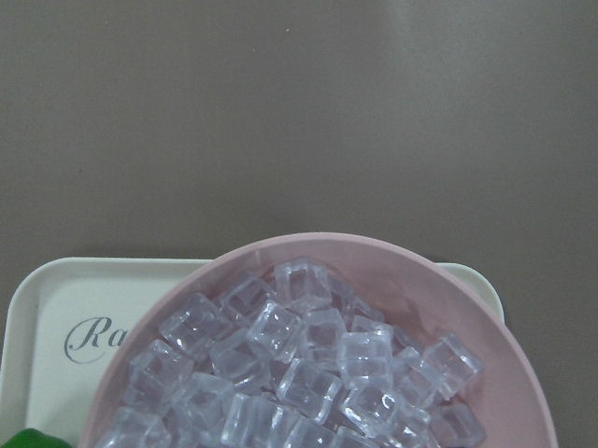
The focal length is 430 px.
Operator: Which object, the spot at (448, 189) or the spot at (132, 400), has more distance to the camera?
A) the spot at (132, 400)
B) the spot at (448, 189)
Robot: B)
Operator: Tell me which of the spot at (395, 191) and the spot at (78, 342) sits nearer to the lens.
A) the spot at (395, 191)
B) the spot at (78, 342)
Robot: B)
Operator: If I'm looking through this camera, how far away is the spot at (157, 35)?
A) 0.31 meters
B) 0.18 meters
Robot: A)
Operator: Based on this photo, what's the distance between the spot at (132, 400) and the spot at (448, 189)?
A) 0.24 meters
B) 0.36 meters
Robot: A)
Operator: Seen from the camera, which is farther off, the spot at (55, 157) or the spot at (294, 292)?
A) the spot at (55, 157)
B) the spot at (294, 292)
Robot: A)
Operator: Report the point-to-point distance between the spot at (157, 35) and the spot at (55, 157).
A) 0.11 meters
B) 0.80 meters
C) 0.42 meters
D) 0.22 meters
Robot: A)
